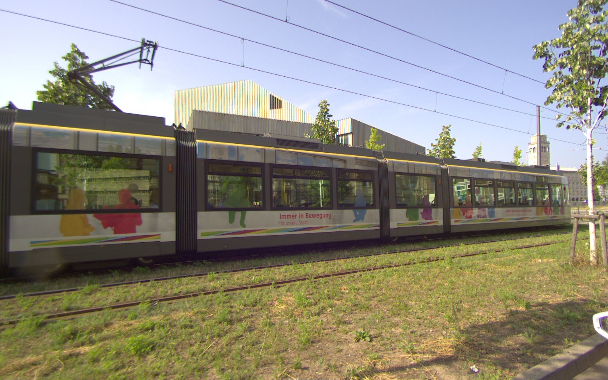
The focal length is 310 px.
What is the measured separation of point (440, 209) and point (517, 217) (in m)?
5.98

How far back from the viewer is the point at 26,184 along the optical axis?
20.4 ft

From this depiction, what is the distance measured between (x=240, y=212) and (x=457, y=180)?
9670mm

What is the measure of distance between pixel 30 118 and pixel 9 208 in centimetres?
174

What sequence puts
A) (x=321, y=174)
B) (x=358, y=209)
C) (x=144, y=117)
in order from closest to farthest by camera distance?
(x=144, y=117) → (x=358, y=209) → (x=321, y=174)

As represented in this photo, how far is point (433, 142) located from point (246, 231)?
16896mm

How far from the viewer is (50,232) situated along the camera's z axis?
6179mm

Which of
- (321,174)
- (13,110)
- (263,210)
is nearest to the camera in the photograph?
(13,110)

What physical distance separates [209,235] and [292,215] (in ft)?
7.90

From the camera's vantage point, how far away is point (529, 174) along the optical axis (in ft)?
53.7

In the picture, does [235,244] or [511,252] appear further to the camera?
[511,252]

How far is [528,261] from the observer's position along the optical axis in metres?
7.60

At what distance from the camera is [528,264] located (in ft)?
23.4

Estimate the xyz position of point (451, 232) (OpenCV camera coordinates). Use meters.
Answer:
(6.63, 1.79, 14.27)

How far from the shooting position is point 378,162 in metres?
11.0

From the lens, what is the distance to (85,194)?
256 inches

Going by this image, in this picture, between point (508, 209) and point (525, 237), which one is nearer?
point (525, 237)

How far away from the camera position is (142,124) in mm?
7365

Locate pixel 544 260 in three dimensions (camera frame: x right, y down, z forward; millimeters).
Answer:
(5699, 1576, 7470)

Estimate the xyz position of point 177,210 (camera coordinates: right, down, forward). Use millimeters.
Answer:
(-3057, 419, 7424)

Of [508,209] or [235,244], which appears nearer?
[235,244]

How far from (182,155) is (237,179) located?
58.7 inches

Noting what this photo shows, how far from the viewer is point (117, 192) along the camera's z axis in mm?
6827
